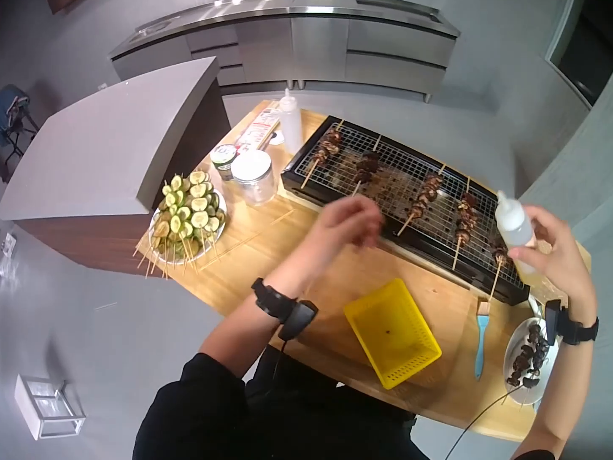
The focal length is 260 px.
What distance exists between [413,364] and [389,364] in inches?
2.15

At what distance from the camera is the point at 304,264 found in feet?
1.227

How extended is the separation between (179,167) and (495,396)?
0.975 m

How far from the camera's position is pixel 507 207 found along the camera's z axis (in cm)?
25.5

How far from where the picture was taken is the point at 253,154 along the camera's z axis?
1.757ft

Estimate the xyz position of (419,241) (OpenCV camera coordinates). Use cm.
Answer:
(24.3, 2.2, 52.2)

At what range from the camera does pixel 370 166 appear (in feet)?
1.709

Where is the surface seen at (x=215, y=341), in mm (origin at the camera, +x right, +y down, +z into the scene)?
(-140, 168, 354)

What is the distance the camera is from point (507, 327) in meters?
0.426

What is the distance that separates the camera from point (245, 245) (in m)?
0.547

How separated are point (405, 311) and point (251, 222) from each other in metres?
0.368

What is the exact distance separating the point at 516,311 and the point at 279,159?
28.02 inches

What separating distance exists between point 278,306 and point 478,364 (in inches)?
16.88

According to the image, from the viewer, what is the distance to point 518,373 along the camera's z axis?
33.8cm

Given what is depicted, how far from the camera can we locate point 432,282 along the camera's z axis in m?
0.470

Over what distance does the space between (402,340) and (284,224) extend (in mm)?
341

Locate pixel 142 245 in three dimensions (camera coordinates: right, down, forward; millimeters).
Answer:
(-410, 33, 555)

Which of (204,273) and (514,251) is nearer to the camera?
(514,251)

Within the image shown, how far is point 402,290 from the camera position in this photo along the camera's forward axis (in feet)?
1.377
